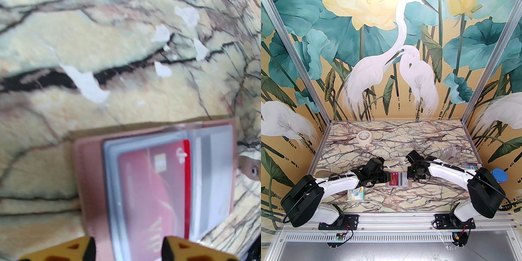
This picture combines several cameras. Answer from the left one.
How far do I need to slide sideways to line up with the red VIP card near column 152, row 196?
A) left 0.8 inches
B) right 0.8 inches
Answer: B)
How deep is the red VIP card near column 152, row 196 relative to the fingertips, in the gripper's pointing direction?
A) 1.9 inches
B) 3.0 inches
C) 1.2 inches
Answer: C)
